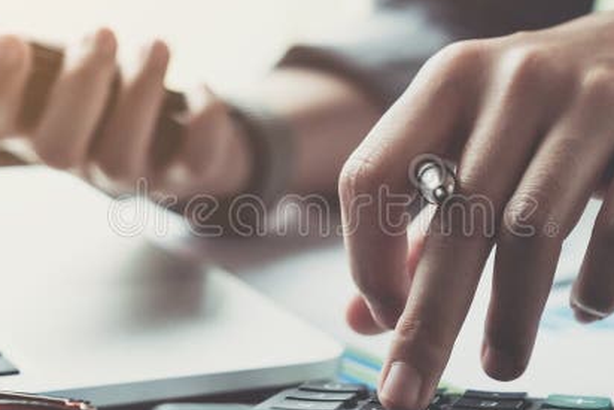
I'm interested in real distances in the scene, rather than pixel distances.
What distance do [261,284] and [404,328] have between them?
0.87 feet

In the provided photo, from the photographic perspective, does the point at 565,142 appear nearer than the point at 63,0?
Yes

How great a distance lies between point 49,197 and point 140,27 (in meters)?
0.39

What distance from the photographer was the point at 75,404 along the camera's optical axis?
1.02 ft

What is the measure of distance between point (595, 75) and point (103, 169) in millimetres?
340

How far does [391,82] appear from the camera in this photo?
74cm

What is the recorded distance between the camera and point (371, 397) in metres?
0.32

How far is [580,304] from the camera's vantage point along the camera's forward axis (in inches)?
13.5

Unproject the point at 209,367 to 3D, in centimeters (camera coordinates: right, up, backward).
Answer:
(-4, -6, -40)

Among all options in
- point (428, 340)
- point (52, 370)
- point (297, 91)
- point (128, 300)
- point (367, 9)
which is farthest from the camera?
point (367, 9)

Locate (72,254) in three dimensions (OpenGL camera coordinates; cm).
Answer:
(-12, -3, -57)

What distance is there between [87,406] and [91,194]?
402 mm

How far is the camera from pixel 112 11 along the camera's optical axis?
1016 millimetres

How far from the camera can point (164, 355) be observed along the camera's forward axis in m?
0.41

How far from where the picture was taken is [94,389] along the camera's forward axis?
1.23 feet

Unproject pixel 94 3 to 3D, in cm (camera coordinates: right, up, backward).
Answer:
(-19, 18, -99)

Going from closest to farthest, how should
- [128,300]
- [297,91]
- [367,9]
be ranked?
[128,300], [297,91], [367,9]

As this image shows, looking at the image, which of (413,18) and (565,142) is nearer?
(565,142)

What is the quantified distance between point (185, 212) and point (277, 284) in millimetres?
132

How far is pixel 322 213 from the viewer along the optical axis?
73 centimetres

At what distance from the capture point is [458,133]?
38cm

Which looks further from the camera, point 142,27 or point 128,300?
point 142,27

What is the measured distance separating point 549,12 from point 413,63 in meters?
0.16
